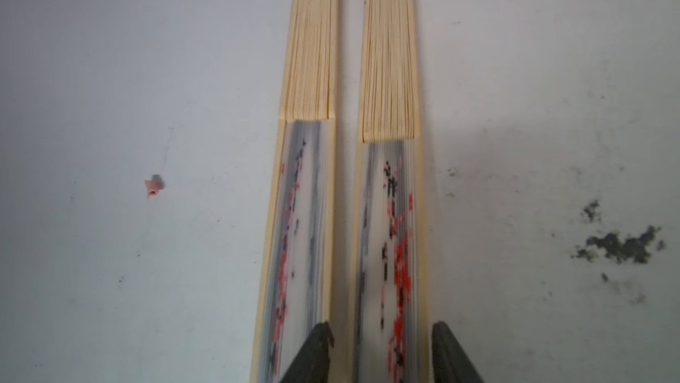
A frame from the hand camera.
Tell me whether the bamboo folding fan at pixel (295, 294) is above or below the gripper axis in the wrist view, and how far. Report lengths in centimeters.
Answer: Up by 0.1 centimeters.
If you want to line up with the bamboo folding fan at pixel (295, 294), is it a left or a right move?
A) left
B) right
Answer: A
